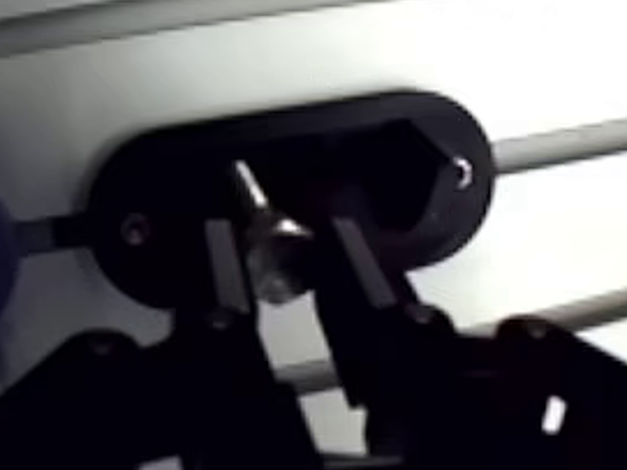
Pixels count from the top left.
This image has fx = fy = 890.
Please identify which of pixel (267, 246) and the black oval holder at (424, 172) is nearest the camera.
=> pixel (267, 246)
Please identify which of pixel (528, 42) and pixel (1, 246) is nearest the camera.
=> pixel (1, 246)
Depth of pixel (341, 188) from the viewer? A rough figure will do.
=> 22 cm
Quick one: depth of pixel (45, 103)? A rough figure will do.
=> 21 cm
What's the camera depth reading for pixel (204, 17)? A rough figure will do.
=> 22 cm
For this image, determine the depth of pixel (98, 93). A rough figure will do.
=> 21 cm
